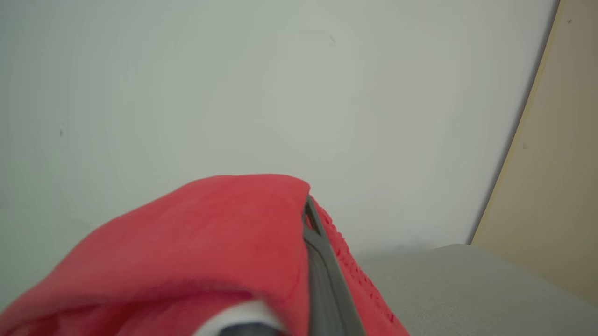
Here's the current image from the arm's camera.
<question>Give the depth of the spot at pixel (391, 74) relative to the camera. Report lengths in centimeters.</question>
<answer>50.5 cm</answer>
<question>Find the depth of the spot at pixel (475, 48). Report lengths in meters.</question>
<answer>0.568 m</answer>
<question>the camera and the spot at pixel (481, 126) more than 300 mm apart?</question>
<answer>Yes</answer>
